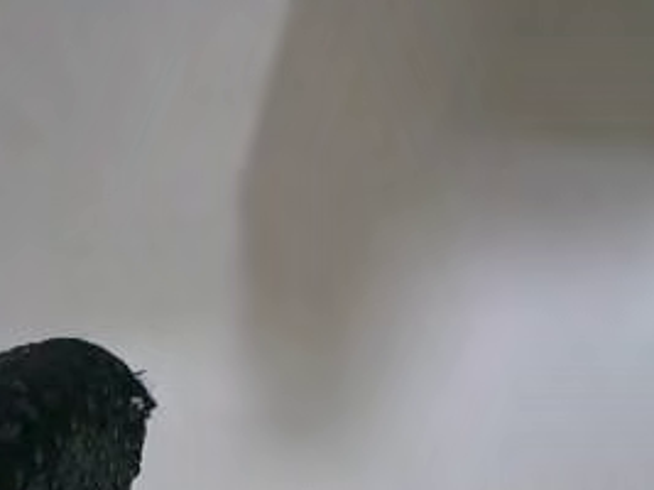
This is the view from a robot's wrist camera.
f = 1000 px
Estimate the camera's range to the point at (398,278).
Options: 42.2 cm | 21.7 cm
42.2 cm
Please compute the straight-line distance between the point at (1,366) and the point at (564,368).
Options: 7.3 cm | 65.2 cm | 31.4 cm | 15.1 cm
31.4 cm
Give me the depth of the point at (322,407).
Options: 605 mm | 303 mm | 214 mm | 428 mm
428 mm
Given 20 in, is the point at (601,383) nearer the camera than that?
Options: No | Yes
Yes
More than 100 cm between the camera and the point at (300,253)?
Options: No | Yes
No
